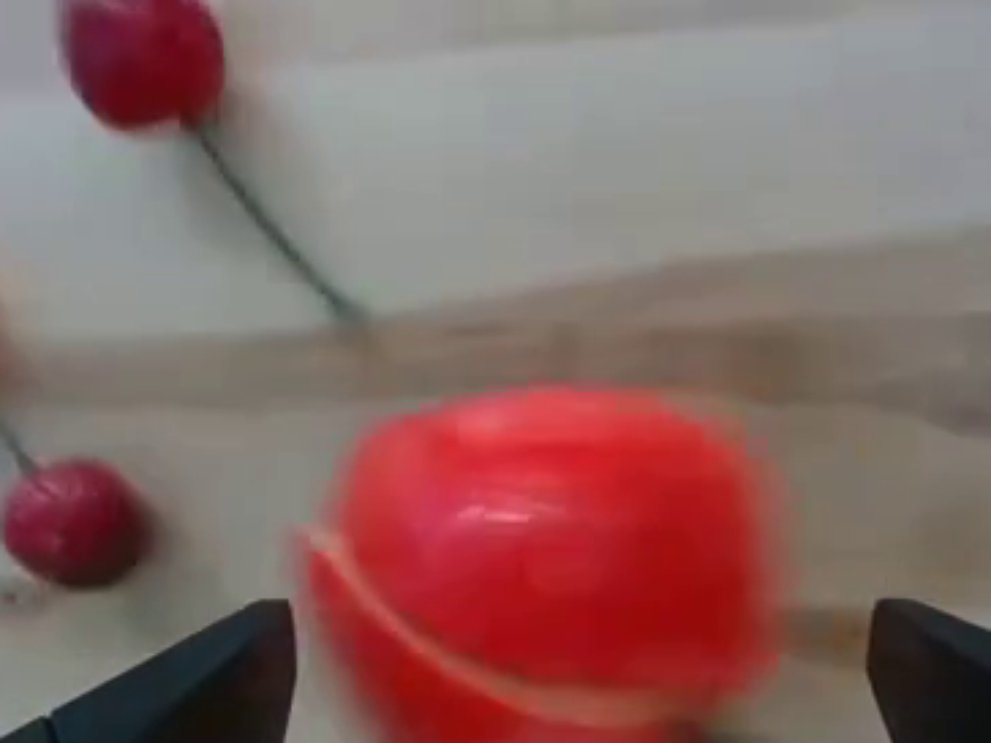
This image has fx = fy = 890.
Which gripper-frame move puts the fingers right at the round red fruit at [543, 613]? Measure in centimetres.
left 0.8 cm, up 0.7 cm, back 0.7 cm
